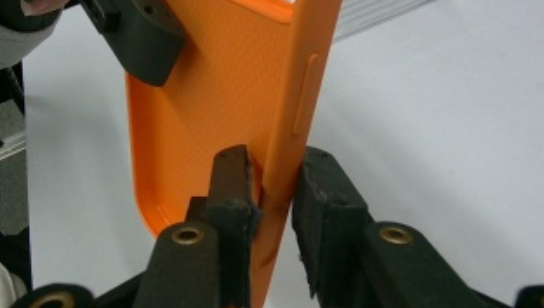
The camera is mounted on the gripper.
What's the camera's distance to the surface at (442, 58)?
That's 29.3 cm.
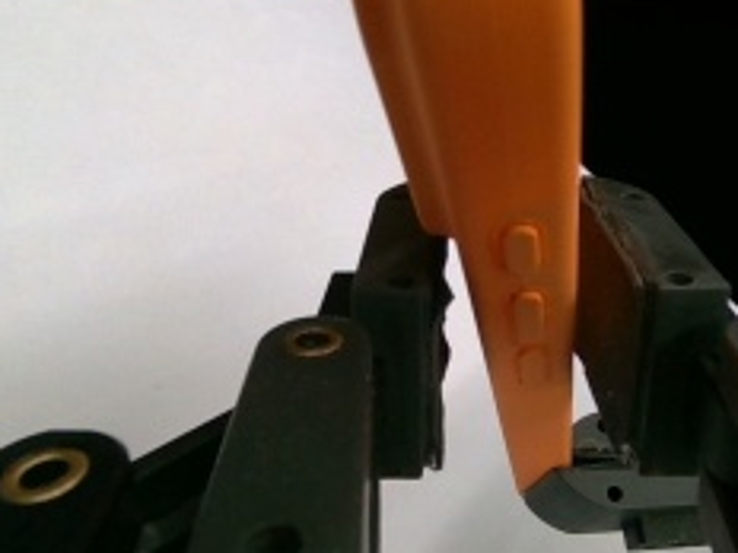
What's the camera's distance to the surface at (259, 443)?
That's 6.0 cm.
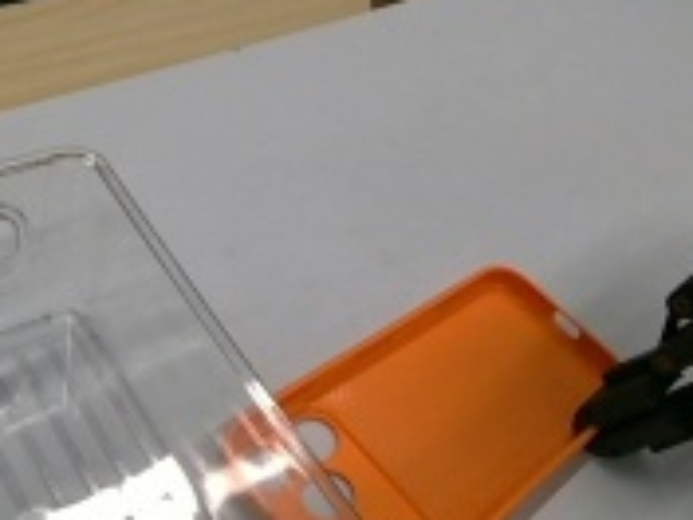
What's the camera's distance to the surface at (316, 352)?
That's 31.2 cm.
